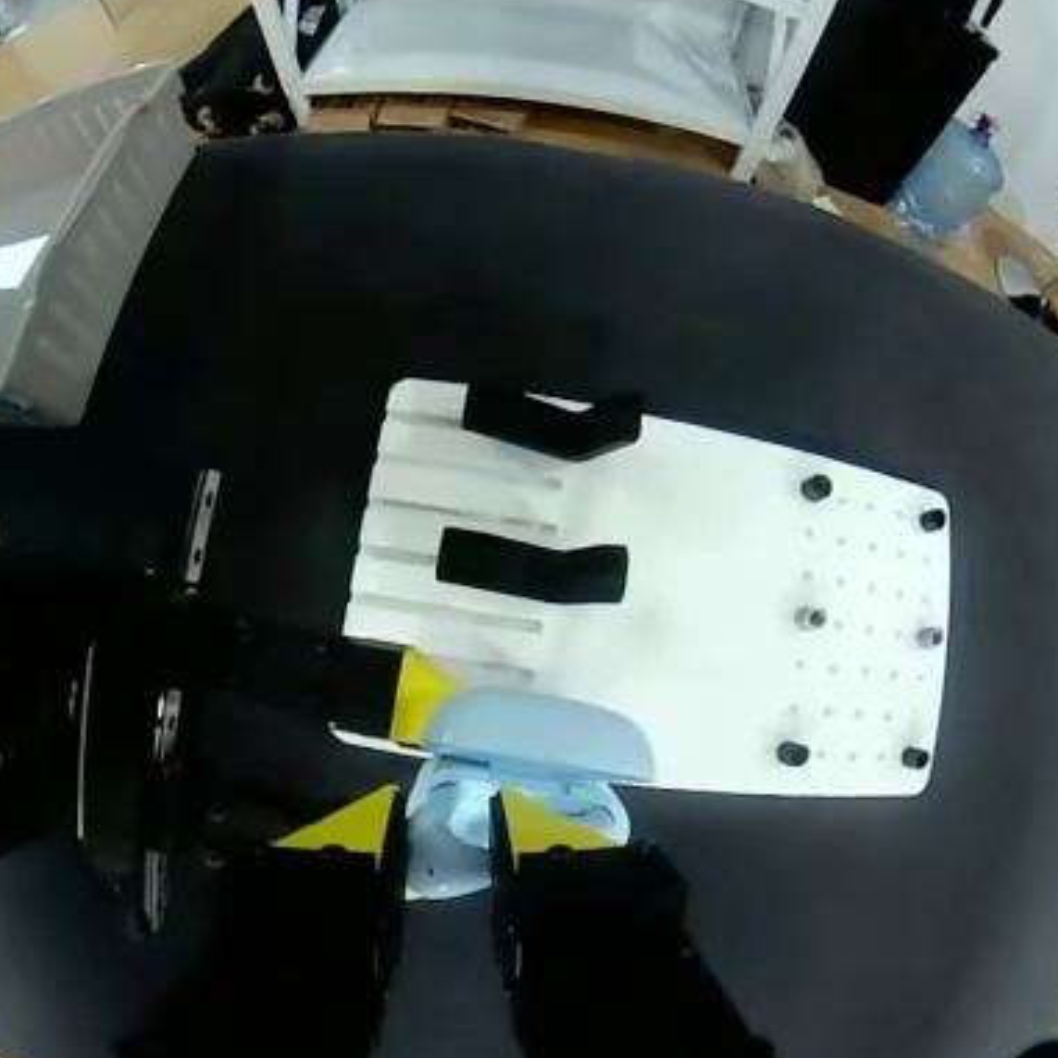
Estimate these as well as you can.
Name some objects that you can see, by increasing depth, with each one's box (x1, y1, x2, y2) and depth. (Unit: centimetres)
black plastic part: [436, 528, 628, 605]; 21.4 cm
black plastic part: [464, 389, 641, 461]; 22.6 cm
white pegboard tray: [344, 380, 952, 797]; 23.2 cm

